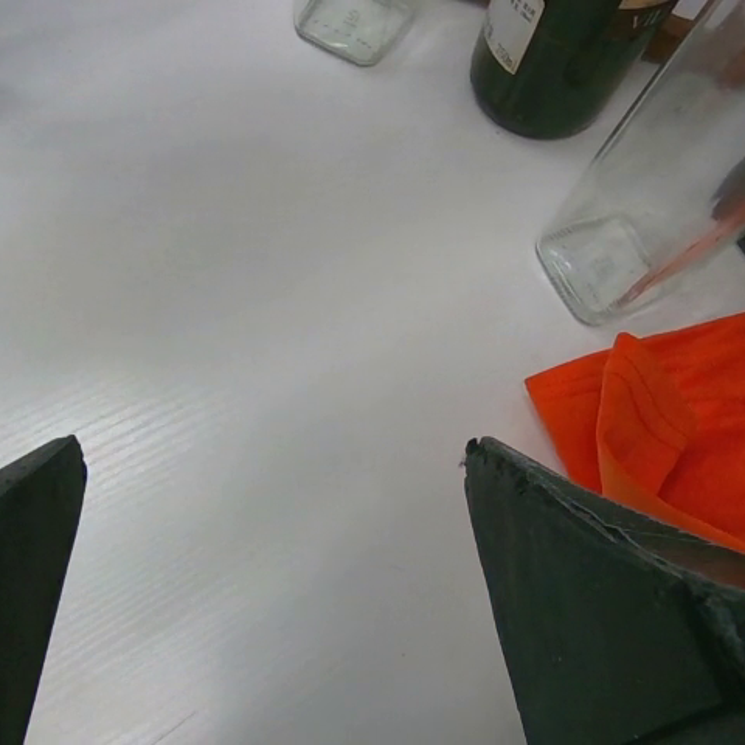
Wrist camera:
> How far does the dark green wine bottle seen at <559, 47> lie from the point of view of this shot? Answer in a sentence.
The depth is 288mm.
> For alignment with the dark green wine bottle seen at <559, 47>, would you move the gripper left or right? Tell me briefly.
Hmm, right.
